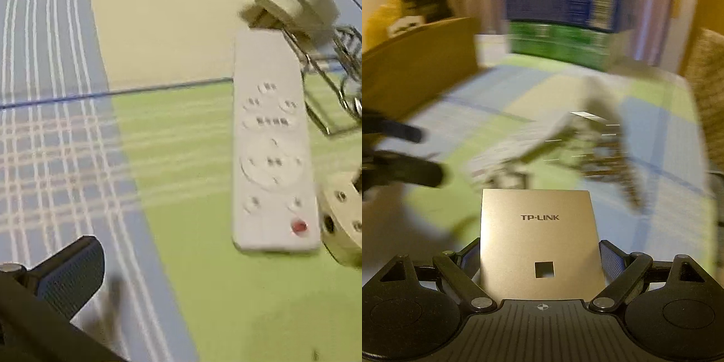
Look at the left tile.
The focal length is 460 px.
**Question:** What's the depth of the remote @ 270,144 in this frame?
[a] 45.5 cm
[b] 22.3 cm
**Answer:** [b]

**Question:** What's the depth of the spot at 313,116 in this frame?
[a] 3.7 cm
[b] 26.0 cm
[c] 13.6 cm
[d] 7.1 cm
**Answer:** [b]

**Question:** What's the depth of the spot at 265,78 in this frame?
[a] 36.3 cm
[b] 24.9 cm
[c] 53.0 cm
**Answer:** [b]

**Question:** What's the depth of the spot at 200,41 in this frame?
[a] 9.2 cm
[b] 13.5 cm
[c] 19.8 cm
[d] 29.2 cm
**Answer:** [d]

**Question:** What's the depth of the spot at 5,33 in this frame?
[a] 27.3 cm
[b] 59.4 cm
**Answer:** [a]

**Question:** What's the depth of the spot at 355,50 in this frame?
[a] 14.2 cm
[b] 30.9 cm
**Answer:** [b]

